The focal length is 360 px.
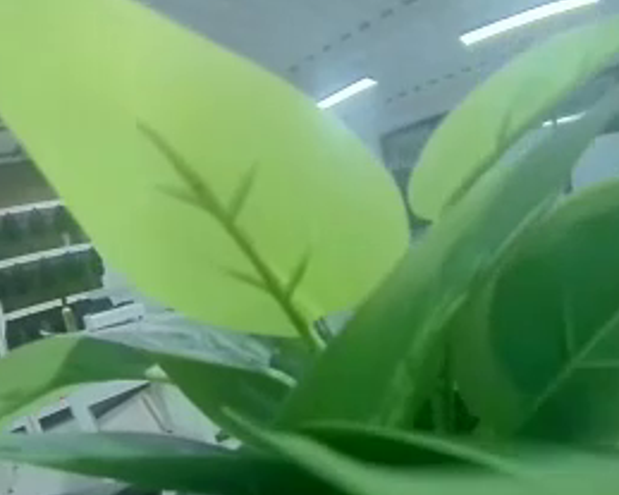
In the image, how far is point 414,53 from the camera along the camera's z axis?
3.640m

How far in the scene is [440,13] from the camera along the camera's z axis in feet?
9.570

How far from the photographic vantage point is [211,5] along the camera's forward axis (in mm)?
2527

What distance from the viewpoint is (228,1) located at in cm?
251.0

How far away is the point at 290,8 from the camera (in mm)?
2714

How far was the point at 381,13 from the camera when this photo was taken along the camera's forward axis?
2.898 metres

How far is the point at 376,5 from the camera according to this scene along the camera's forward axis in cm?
279.7
